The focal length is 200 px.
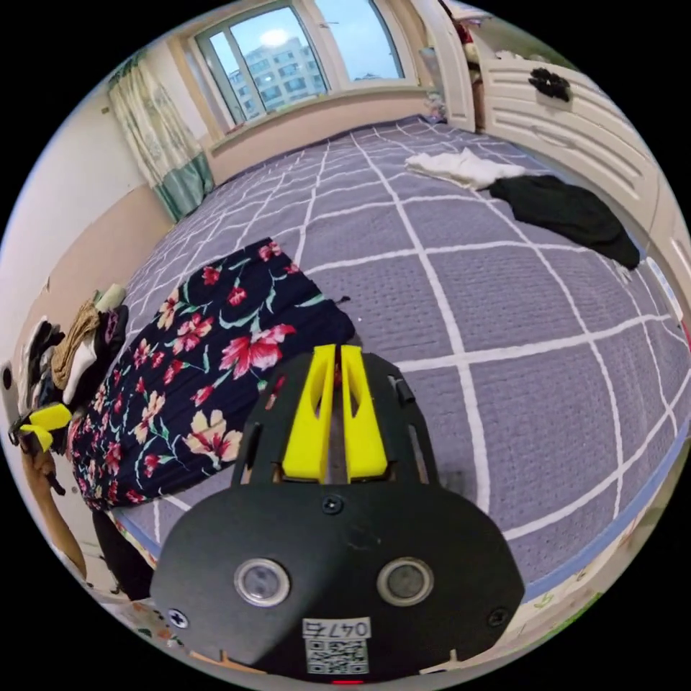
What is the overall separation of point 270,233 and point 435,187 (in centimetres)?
46.1

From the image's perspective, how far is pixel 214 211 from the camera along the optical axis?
2.899ft

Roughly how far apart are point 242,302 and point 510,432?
42.1 cm

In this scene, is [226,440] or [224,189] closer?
[226,440]

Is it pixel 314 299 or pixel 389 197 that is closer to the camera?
pixel 314 299

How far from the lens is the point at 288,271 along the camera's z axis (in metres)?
0.330

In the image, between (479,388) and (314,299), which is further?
(314,299)

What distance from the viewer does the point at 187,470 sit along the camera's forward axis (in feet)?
0.655

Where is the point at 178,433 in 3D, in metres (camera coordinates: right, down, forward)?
(-0.254, 0.123, 0.223)

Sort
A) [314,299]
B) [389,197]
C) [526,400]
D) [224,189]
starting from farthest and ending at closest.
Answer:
[224,189] → [389,197] → [314,299] → [526,400]

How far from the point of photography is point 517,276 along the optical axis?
22.9 cm

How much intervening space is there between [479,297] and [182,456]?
46.9 centimetres

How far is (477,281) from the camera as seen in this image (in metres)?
0.243

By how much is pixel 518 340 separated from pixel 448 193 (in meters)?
0.419

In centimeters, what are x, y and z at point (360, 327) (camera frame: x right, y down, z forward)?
(1.5, -3.1, 25.6)

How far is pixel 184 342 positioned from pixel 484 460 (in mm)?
487

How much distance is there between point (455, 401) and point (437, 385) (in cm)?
2.5

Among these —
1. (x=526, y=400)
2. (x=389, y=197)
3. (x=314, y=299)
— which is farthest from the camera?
(x=389, y=197)

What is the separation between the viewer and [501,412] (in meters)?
0.167

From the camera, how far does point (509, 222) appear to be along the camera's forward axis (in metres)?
0.287

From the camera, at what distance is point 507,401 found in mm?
169

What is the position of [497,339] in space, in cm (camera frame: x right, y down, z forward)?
(17.5, -1.4, 20.0)

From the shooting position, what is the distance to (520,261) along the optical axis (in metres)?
0.239
